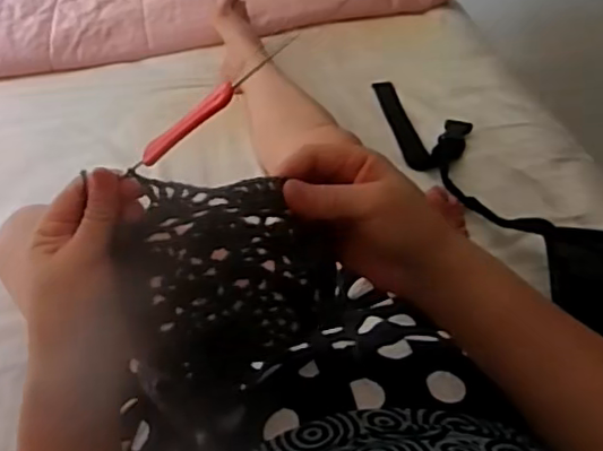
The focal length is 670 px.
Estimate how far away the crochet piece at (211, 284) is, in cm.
39.3
